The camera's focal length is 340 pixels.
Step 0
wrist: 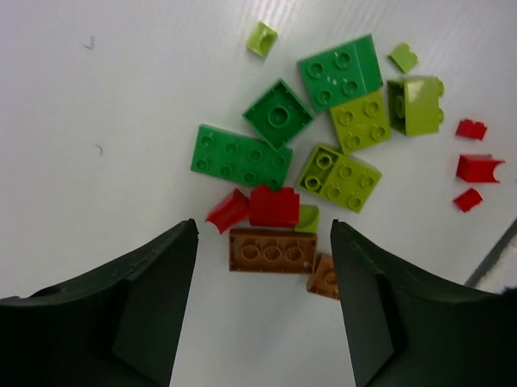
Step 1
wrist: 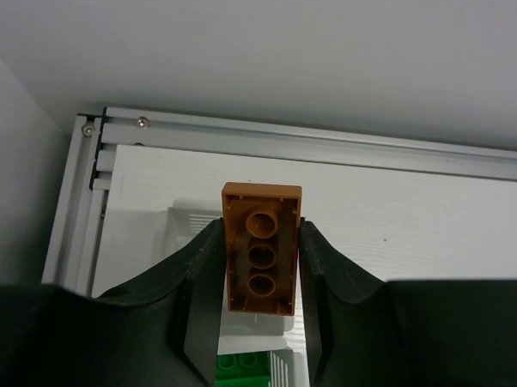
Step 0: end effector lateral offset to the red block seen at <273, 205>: Right 0.4 centimetres
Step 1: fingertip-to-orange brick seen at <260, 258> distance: 1.4 centimetres
